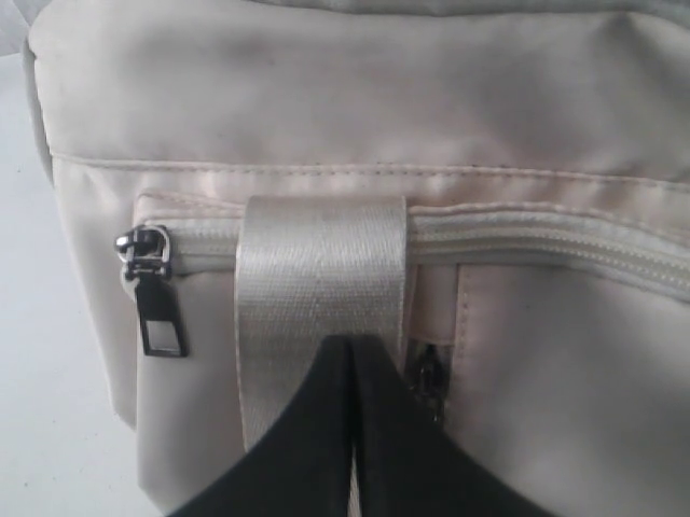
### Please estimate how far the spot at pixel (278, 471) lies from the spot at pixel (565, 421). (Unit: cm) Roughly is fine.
I'd say 9 cm.

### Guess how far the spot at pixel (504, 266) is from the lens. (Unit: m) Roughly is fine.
It's 0.13 m away.

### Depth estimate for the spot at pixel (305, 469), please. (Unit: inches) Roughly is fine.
The spot at pixel (305, 469) sits about 3 in away.

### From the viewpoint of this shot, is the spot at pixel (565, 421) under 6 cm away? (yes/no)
No

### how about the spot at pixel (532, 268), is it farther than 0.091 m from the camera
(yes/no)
Yes

